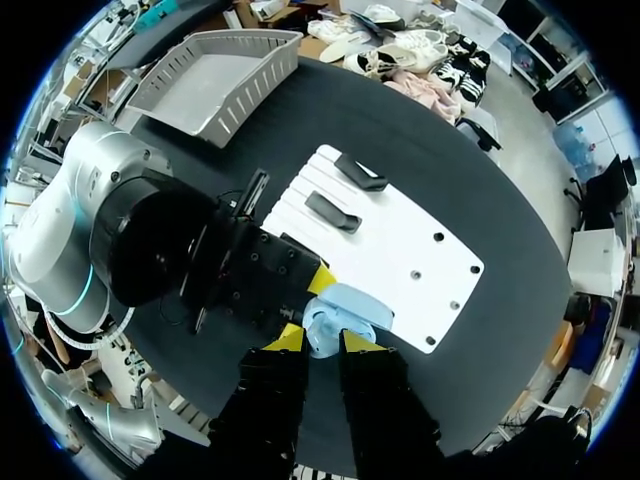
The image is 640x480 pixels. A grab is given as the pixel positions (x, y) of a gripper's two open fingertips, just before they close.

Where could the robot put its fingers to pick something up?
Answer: [[322, 229], [342, 202]]

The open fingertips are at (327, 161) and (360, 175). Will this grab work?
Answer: No

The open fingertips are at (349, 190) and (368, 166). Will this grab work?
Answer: Yes

